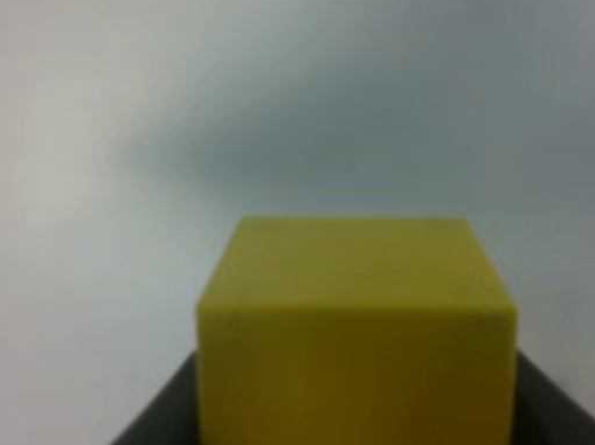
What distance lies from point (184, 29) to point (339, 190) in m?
0.060

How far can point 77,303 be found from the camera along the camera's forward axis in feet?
0.670

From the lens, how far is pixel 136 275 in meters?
0.203

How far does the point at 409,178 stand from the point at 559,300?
0.062m

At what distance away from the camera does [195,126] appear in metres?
0.192

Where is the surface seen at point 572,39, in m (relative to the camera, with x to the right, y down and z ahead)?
(0.075, -0.050, 0.193)

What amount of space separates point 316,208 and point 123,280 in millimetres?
58

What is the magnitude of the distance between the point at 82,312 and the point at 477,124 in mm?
123

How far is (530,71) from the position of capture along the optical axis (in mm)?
195

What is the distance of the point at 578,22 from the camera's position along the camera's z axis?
19.2 centimetres

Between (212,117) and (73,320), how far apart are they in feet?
0.231

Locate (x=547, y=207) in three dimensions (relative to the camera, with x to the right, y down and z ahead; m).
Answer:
(0.073, -0.004, 0.208)

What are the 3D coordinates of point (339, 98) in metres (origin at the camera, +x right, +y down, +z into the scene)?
(0.011, -0.034, 0.193)

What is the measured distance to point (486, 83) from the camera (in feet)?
0.639

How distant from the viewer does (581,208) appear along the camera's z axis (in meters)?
0.209

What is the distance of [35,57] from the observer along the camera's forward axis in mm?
184

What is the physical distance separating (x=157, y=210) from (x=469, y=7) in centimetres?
10.1

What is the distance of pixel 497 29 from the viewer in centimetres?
19.1
